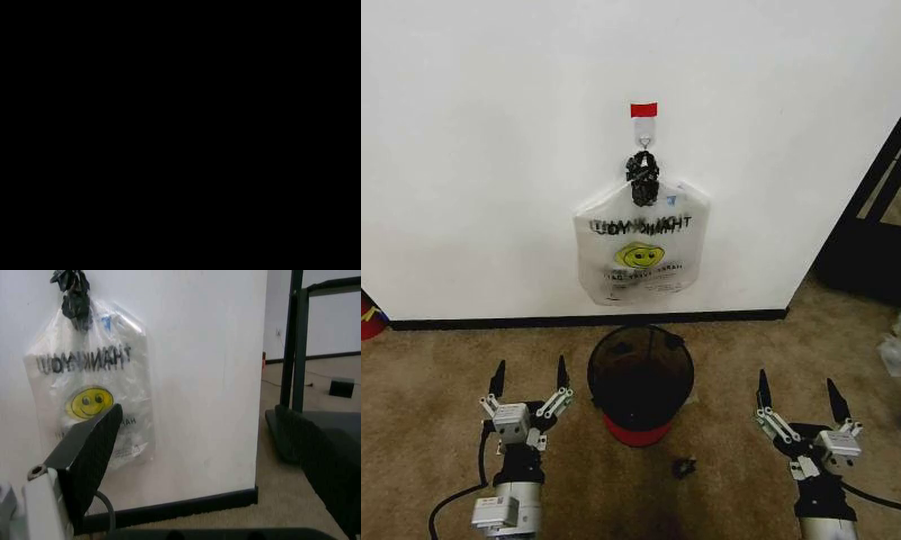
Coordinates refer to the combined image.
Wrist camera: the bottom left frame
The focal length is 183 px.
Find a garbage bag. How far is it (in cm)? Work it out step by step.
Position in the image: (93, 394)
Edge pixels: (32, 390), (149, 380)
Size in pixels = sqrt((149 - 32)**2 + (390 - 380)**2) = 117 px
Physical size ~ 31.4 cm
Depth = focal length * physical size / size in pixels = 183 * 31.4 / 117 = 49.1 cm
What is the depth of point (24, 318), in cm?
46.3
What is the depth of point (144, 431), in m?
0.556
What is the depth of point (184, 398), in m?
0.558
